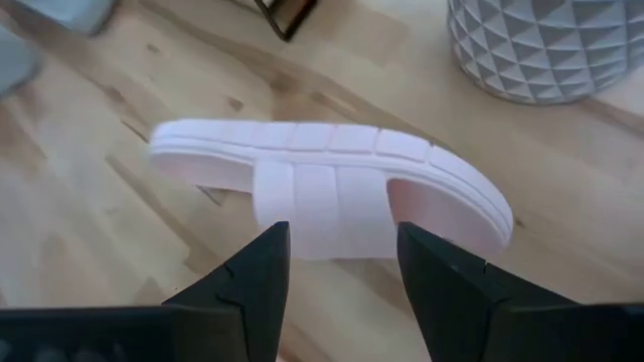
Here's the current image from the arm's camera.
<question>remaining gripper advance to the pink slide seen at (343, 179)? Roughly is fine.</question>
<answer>5 cm</answer>
